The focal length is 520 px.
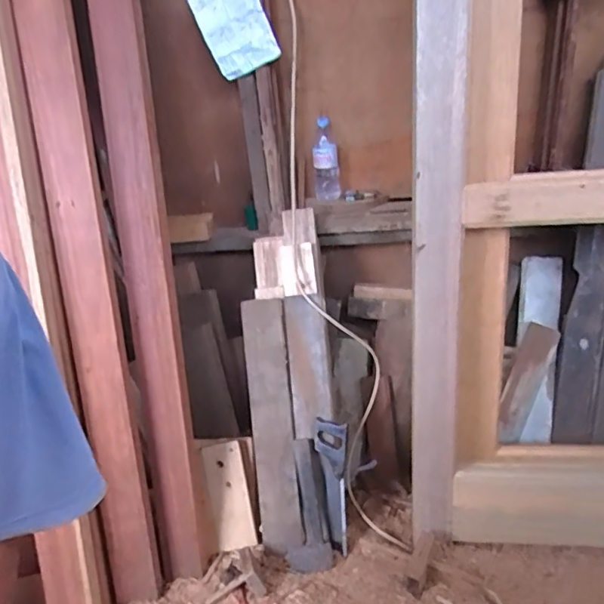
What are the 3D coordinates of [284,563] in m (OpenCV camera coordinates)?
(-0.045, 0.669, 1.322)

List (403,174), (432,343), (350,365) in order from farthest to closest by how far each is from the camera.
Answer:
(350,365) → (403,174) → (432,343)

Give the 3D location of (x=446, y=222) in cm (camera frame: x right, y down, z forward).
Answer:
(30.5, -16.8, 109.1)

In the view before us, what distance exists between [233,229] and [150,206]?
40.3cm

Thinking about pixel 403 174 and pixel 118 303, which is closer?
pixel 118 303

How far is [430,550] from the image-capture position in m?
1.27

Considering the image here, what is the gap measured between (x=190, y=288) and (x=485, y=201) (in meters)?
0.94

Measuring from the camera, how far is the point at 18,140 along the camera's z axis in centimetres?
111.9

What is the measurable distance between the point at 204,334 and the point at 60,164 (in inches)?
26.44

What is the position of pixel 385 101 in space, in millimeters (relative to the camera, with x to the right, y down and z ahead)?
(223, -537, 1384)

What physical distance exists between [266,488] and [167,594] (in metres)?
0.35

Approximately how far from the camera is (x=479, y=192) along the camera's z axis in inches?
44.23

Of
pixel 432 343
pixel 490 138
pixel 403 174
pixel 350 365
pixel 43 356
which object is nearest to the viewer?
pixel 43 356

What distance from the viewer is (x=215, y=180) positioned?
5.110ft

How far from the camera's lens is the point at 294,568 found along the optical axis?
51.78 inches

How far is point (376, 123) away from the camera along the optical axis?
4.703 ft

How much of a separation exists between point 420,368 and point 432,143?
0.53 m

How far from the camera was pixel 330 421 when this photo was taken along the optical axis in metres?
1.35

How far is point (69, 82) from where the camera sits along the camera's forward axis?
1147 millimetres

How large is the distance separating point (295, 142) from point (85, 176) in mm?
588

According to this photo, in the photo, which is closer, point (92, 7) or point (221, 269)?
point (92, 7)

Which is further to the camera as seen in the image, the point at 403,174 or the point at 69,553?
the point at 403,174

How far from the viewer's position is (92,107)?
1196 mm
